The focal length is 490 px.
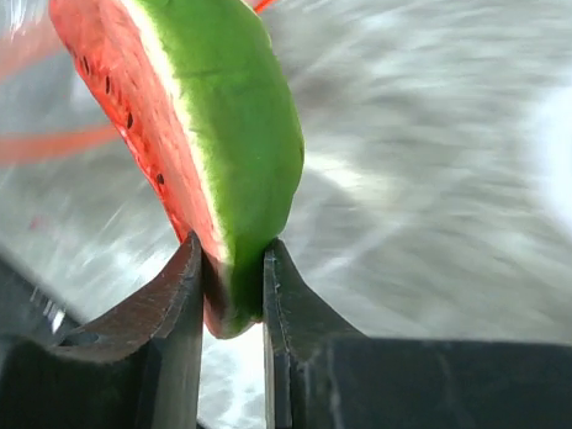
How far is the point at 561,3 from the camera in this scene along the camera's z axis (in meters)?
0.271

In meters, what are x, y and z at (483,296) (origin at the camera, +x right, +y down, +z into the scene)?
(0.100, 0.041, 0.254)

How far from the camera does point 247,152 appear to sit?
12.1 cm

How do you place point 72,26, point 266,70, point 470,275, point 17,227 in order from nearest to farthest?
point 266,70
point 72,26
point 470,275
point 17,227

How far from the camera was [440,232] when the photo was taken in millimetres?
264

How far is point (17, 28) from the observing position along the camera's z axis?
0.376m

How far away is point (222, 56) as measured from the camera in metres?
0.120

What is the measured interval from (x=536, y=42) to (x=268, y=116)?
21.3 centimetres

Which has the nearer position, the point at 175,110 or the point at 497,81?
the point at 175,110

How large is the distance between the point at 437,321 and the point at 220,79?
19.0cm

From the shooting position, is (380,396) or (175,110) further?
(175,110)

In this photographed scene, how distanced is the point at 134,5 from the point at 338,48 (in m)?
0.205

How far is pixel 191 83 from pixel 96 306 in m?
0.238

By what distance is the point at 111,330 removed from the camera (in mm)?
78

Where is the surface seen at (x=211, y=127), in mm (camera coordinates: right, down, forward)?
(-18, -21, 115)

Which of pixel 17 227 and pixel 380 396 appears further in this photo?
pixel 17 227

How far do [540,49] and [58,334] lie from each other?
33.7cm

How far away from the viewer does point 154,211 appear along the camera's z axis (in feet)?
1.021

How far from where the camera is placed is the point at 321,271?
0.277m

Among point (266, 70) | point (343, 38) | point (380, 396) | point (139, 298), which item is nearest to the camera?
point (380, 396)

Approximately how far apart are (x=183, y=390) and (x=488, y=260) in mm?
203

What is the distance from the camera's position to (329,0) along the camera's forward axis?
30.7 centimetres

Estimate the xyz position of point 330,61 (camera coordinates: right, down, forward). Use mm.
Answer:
(28, -96, 299)
